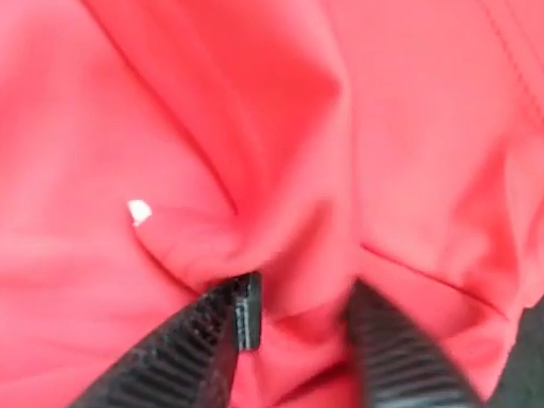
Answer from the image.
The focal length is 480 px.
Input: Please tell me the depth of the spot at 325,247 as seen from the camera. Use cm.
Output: 11.7 cm.
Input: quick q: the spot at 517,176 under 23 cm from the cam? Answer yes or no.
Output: Yes.
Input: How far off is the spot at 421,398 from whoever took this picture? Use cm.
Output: 8.2 cm.
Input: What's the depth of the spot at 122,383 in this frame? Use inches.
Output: 3.5 in.
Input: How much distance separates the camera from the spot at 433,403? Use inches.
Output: 3.2 in.
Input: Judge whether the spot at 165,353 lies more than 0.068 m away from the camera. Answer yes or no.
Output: Yes.
